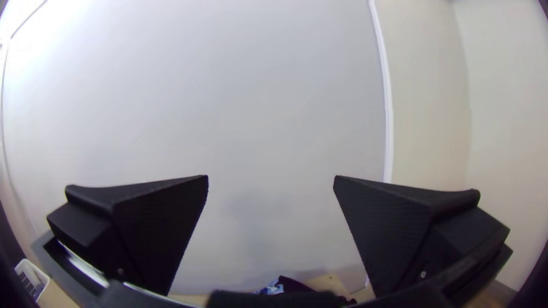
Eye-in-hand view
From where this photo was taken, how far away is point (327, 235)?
59.5cm

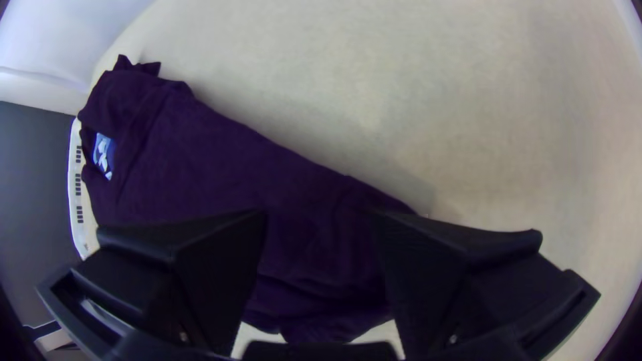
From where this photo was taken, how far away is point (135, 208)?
13.6cm

